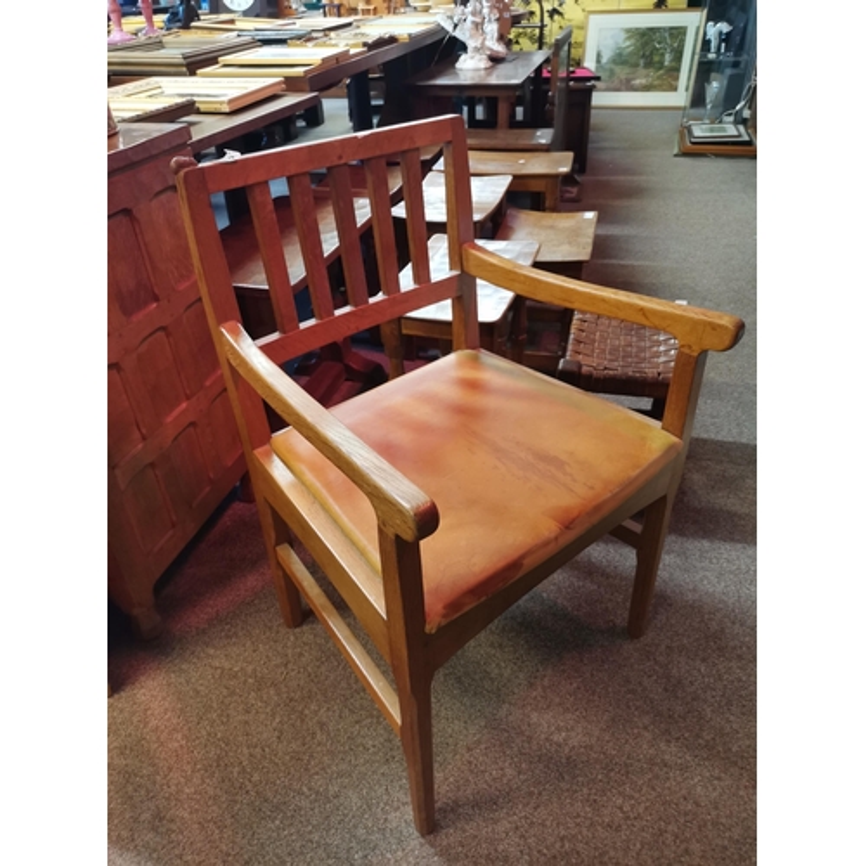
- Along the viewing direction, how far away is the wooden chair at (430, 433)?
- The z-distance from the camera to the wooden chair at (430, 433) is 1.47 m.
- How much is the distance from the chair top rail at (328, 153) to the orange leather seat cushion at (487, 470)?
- Measured in 3D, the distance from the chair top rail at (328, 153) to the orange leather seat cushion at (487, 470) is 0.57 m.
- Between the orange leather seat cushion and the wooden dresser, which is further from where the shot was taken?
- Ranking the wooden dresser and the orange leather seat cushion by depth, the farther comes out as the wooden dresser.
